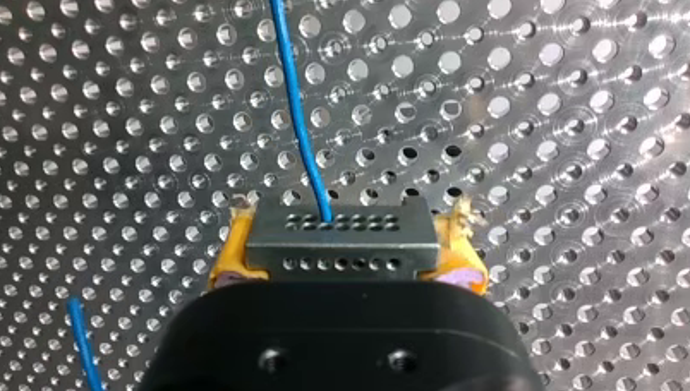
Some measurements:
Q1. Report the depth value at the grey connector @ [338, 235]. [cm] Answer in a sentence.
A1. The camera is 11.4 cm from the grey connector @ [338, 235].

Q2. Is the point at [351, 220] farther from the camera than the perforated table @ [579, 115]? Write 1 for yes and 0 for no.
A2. 0

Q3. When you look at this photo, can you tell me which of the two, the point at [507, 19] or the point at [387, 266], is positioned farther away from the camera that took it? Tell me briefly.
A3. the point at [507, 19]

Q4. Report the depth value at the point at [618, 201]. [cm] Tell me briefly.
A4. Somewhere near 22.6 cm.

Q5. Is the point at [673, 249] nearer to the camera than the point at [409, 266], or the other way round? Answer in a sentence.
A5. The point at [409, 266] sits closer.

